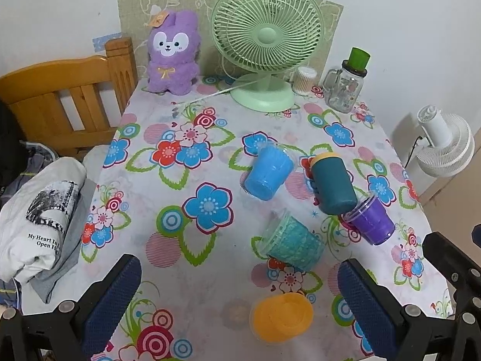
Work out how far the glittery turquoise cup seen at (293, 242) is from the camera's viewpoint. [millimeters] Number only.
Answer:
306
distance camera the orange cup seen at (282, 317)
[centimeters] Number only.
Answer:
23
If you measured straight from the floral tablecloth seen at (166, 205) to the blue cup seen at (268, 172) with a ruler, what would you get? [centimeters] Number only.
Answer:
18
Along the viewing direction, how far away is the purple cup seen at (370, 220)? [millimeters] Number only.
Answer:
346
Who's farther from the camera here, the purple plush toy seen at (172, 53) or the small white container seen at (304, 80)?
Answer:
small white container
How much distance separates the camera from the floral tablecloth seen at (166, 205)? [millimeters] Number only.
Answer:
387
